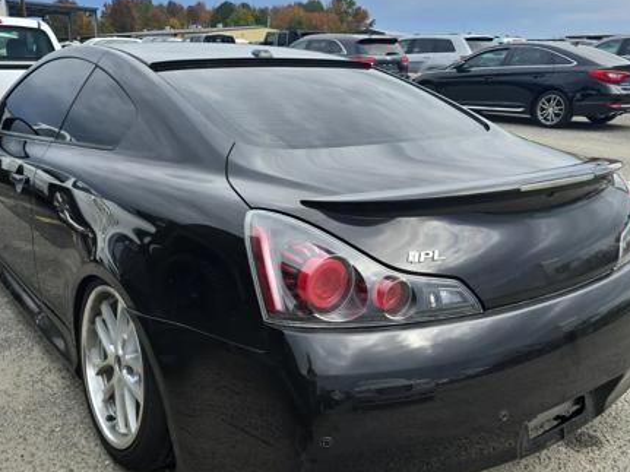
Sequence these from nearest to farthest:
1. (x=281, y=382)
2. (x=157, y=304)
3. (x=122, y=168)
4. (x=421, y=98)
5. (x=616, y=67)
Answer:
(x=281, y=382)
(x=157, y=304)
(x=122, y=168)
(x=421, y=98)
(x=616, y=67)

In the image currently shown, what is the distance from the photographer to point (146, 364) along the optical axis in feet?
6.72

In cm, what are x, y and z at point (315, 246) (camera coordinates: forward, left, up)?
(170, 0, -3)

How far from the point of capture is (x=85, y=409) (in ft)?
9.18

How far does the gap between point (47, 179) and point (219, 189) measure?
1162mm

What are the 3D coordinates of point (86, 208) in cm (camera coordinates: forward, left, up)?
(238, 83, 10)

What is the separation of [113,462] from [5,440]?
1.64 ft

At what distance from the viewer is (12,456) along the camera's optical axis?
246 cm

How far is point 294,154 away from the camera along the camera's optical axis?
7.06 feet

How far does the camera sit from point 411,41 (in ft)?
67.5

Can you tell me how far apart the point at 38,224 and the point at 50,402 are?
788 millimetres

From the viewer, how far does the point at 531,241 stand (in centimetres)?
192

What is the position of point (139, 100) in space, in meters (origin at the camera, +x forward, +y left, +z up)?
(2.49, 0.66, 0.51)

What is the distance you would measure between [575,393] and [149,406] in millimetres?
1300

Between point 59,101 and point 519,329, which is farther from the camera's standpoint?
point 59,101

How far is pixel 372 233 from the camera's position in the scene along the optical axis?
5.70ft

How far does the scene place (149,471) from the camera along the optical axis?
2306 millimetres

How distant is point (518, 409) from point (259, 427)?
0.71m

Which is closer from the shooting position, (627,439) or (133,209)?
(133,209)

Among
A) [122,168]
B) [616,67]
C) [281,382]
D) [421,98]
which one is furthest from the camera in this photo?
[616,67]

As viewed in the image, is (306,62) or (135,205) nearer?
(135,205)

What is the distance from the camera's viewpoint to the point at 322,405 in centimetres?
161

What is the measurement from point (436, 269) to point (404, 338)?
21cm
